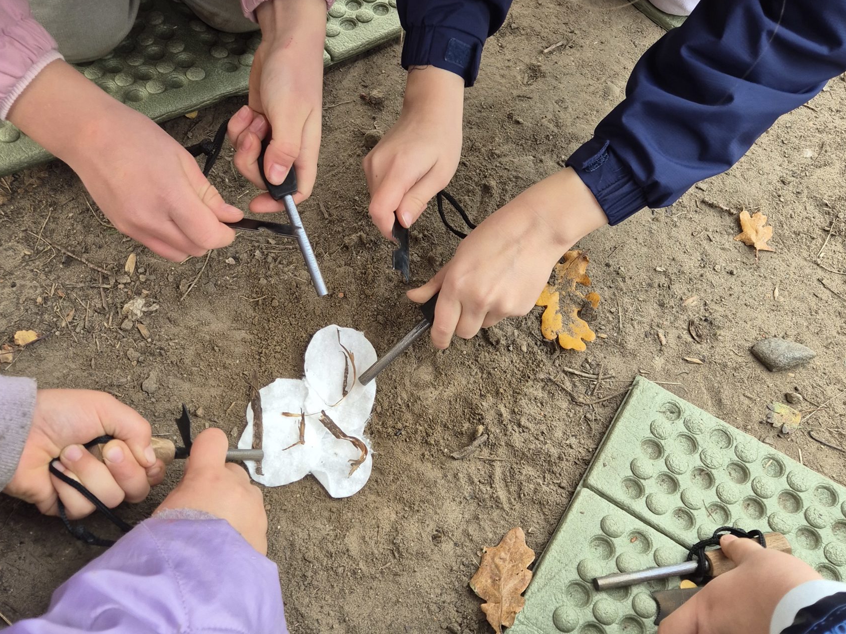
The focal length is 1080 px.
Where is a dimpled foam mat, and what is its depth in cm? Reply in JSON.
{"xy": [185, 62], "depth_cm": 81.5}
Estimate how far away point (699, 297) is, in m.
0.808
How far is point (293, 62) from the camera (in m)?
0.684
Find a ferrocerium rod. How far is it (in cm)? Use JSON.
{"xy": [305, 246], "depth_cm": 68.2}
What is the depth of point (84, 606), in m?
0.542
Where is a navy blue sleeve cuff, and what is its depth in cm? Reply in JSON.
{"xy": [607, 179], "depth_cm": 68.8}
